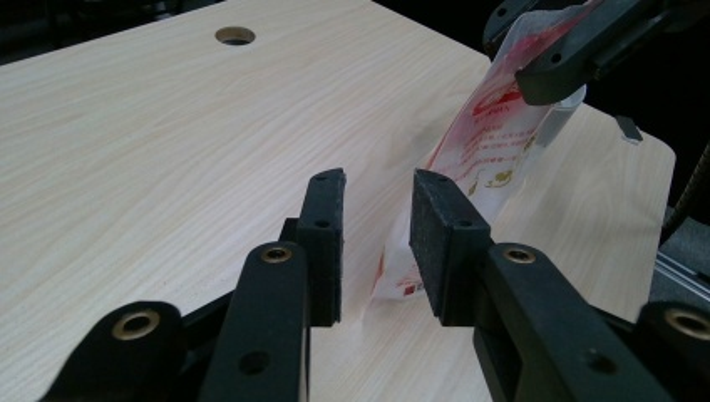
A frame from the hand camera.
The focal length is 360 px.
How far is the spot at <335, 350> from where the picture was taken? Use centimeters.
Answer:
That's 23.5 cm.
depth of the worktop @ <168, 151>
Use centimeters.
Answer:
It's roughly 32.0 cm from the lens.
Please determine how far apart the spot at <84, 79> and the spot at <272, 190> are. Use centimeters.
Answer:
~23.7 cm
